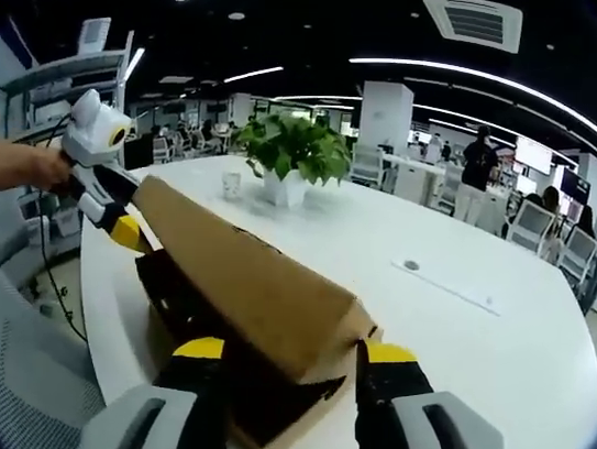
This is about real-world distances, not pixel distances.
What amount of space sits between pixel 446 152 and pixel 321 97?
3687 millimetres

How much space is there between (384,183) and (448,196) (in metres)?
1.024

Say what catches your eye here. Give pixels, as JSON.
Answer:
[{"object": "box", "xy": [250, 387]}]

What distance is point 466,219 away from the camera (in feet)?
7.416

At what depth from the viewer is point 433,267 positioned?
485 millimetres

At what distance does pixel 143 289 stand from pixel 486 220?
317.5cm

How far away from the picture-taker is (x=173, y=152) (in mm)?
4440

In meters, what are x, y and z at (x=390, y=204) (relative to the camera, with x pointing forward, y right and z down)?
(0.933, 0.392, -0.087)

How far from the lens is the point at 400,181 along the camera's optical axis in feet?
9.722

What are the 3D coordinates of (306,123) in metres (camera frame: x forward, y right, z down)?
(0.642, 0.024, -0.297)

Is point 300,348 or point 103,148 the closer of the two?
point 300,348

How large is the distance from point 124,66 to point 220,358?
2388 millimetres

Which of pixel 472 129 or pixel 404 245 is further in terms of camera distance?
pixel 472 129

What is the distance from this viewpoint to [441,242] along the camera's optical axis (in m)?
0.624

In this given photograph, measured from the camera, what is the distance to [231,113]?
579.6cm

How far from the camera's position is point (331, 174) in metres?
0.693

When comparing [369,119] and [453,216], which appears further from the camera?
[369,119]

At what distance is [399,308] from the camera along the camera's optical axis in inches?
14.03
